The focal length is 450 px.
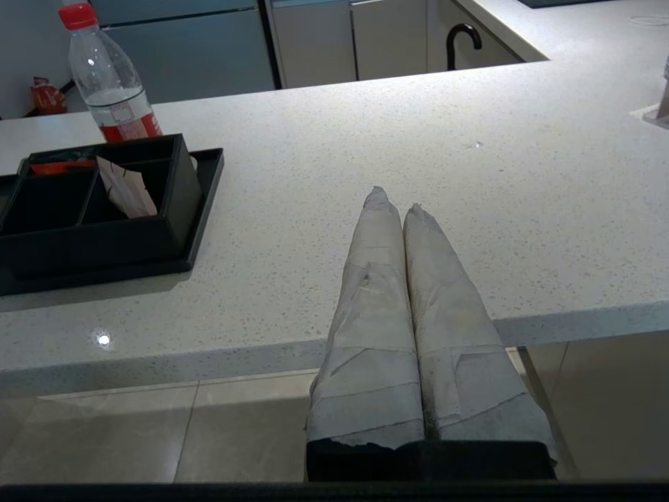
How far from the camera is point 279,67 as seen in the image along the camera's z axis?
5.982 feet

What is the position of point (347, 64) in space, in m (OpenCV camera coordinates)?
(0.053, -0.758, 1.810)

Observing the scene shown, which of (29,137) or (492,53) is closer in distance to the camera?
(29,137)

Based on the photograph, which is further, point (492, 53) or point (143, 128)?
point (492, 53)

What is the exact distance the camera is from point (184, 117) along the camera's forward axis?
0.721 metres

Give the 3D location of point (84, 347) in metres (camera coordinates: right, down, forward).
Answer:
(-0.208, 0.081, 0.381)

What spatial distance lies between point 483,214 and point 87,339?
37.8cm

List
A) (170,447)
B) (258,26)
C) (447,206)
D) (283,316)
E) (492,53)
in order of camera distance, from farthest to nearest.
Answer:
(258,26) → (170,447) → (492,53) → (447,206) → (283,316)

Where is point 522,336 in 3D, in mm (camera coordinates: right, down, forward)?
(148, 67, 340)

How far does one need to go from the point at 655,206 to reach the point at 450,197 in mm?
196

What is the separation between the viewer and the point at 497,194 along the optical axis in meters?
0.459

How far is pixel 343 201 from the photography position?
1.602 ft

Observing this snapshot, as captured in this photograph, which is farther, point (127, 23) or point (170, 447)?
point (127, 23)

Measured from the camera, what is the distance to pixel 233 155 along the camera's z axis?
60.6 cm

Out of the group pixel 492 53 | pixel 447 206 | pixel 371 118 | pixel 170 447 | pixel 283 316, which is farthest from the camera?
pixel 170 447

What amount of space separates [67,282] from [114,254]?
56 millimetres

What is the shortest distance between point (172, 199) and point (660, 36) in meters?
0.882

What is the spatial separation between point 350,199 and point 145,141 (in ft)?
0.753

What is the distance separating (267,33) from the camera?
174.4 centimetres

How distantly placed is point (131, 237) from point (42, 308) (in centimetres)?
10.6

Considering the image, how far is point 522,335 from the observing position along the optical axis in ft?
1.117

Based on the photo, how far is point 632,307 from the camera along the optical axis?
327 mm

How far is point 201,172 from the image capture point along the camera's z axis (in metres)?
0.576
